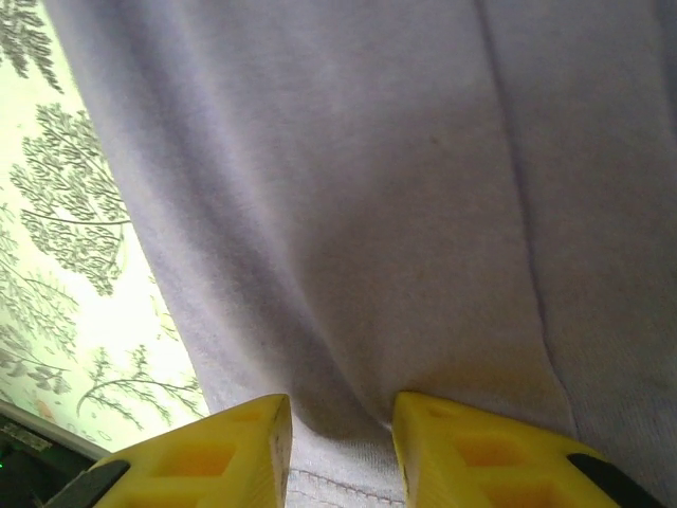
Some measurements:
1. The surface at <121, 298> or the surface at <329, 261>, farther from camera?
the surface at <121, 298>
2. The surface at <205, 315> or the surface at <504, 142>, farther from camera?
the surface at <205, 315>
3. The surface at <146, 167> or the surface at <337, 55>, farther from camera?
the surface at <146, 167>
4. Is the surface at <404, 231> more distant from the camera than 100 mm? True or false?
false
